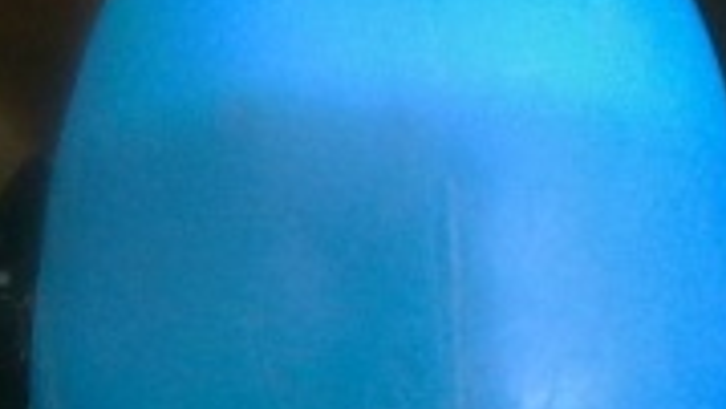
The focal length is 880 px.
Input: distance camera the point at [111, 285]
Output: Approx. 70 millimetres
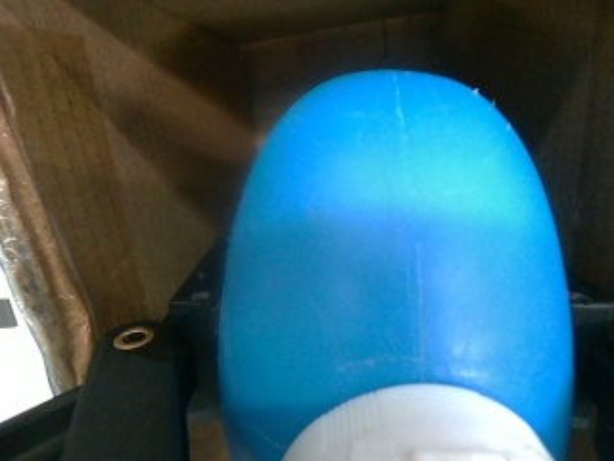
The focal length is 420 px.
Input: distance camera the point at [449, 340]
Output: Approx. 61 millimetres
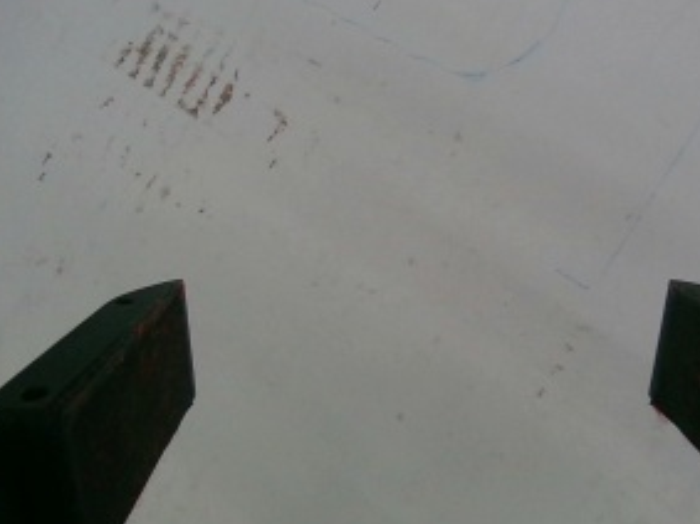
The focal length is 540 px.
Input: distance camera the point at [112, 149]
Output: Approx. 300 millimetres
